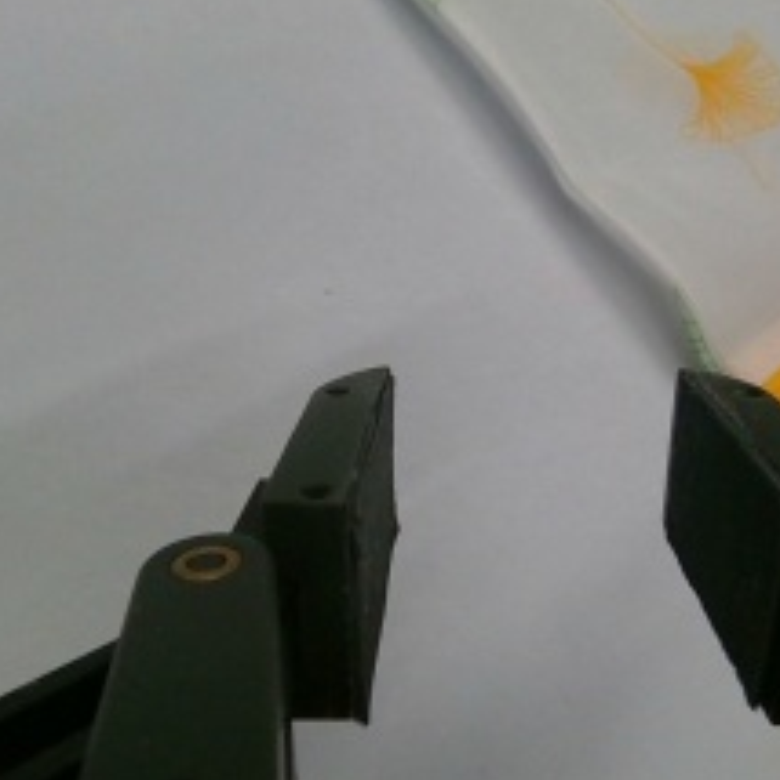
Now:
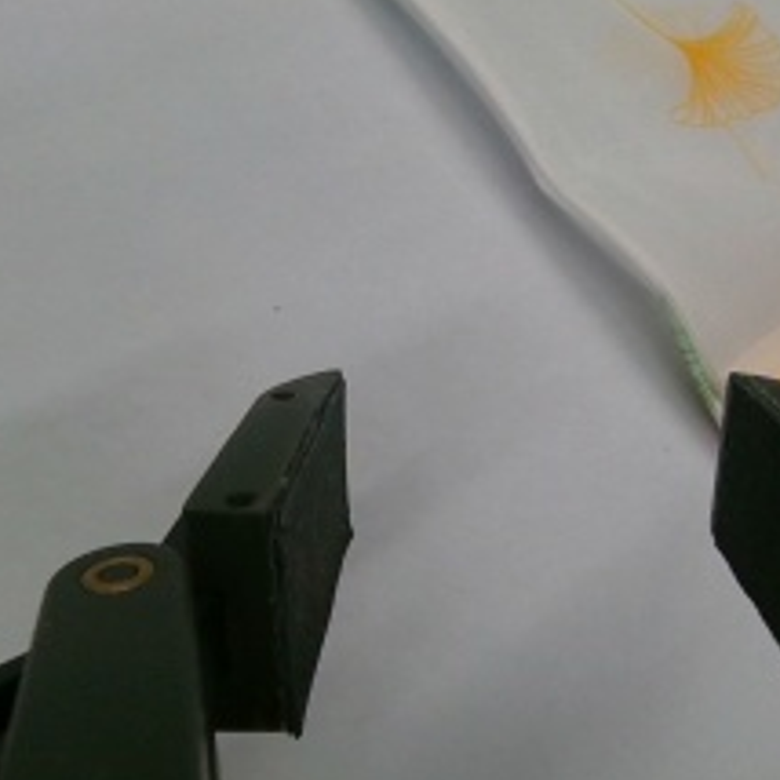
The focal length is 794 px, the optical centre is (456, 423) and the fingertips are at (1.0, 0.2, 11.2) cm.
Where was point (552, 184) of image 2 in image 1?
[575, 188]
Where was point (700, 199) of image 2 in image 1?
[708, 206]
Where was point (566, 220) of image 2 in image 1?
[588, 221]
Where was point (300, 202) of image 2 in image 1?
[347, 198]
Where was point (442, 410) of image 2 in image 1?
[475, 387]
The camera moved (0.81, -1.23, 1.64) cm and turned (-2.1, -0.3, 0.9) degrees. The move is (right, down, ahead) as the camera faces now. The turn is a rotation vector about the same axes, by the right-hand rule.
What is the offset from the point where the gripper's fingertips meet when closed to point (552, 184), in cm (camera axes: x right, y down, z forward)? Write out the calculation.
Same point in image 1: (575, 188)
Lens distortion: small
Corrected for the turn = (575, 188) rotated by (2.1, 0.3, -0.9) degrees = (577, 154)
Parallax in y = 154 - 184 = -30 px
Pixels from centre = 154 - 423 = -269 px
Depth = (focal length * move down - pixels from centre * move ahead) / parallax = (794 * (-1.23) - (-269) * 1.64) / (-30) = (-976.62 - (-441.16)) / (-30) = -535.46 / (-30) = 17.8 cm
Right of the camera = (x - centre x) * depth / focal length = (552 - 456) * 17.8 / 794 = 2.2 cm
Down from the camera = (y - centre y) * depth / focal length = (184 - 423) * 17.8 / 794 = -5.4 cm
Offset = (right, down, depth) - fingertips = (2.2, -5.4, 17.8) - (1.0, 0.2, 11.2) = (1.2, -5.6, 6.6) cm
Between the fingers? no
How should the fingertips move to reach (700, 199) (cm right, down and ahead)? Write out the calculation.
Same point in image 1: (708, 206)
Lens distortion: small
Corrected for the turn = (708, 206) rotated by (2.1, 0.3, -0.9) degrees = (712, 170)
Parallax in y = 170 - 199 = -29 px
Pixels from centre = 170 - 423 = -253 px
Depth = (focal length * move down - pixels from centre * move ahead) / parallax = (794 * (-1.23) - (-253) * 1.64) / (-29) = (-976.62 - (-414.92)) / (-29) = -561.7 / (-29) = 19.4 cm
Right of the camera = (x - centre x) * depth / focal length = (700 - 456) * 19.4 / 794 = 6.0 cm
Down from the camera = (y - centre y) * depth / focal length = (199 - 423) * 19.4 / 794 = -5.5 cm
Offset = (right, down, depth) - fingertips = (6.0, -5.5, 19.4) - (1.0, 0.2, 11.2) = (5.0, -5.7, 8.2) cm
Between the fingers? no
